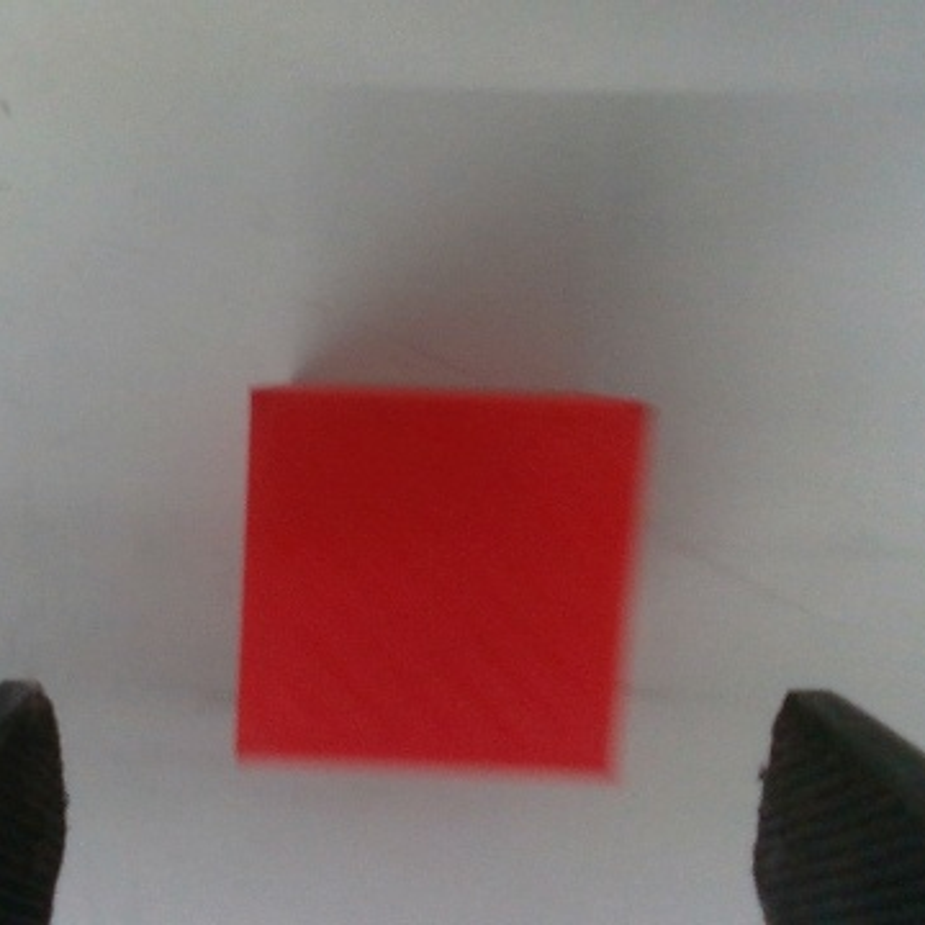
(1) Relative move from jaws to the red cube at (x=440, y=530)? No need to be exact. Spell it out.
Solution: Right one centimetre / up one centimetre / forward three centimetres.
